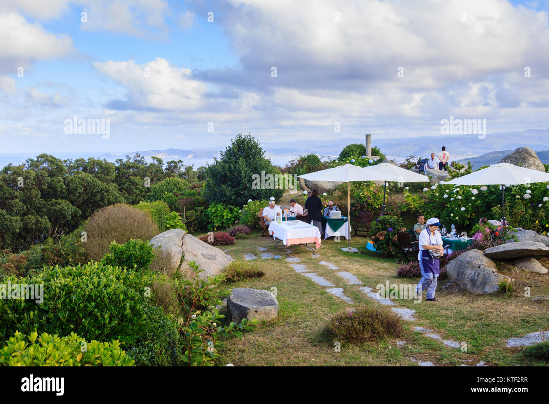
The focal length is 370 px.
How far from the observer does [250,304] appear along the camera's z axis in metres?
5.73

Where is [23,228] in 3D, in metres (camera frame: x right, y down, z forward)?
(-17.34, 1.83, 25.80)

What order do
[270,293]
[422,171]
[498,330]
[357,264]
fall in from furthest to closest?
[422,171], [357,264], [270,293], [498,330]

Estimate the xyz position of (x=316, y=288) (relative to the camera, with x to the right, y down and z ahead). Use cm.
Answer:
(86, 176, 757)

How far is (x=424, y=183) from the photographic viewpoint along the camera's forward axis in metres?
18.0

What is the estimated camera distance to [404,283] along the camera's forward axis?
775cm

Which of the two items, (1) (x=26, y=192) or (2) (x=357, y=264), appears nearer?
(2) (x=357, y=264)

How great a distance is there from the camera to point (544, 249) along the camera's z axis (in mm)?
7172

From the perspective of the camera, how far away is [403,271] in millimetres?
8375

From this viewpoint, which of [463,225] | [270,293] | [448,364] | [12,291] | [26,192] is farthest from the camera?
[26,192]

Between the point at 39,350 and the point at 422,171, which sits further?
the point at 422,171

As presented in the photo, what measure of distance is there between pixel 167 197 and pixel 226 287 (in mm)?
11847

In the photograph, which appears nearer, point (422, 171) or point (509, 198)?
point (509, 198)

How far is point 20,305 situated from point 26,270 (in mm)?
6994

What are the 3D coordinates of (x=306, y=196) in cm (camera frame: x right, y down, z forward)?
(164, -29, 1891)

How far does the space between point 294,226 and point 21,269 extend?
7.13 meters

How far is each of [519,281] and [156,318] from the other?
6.19 metres

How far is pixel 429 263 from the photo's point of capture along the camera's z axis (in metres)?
6.69

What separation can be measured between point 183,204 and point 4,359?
1579 centimetres

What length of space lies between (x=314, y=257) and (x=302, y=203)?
24.4 ft

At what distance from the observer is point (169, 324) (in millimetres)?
3982

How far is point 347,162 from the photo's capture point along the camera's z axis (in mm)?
22344

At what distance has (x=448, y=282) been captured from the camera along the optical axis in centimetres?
739
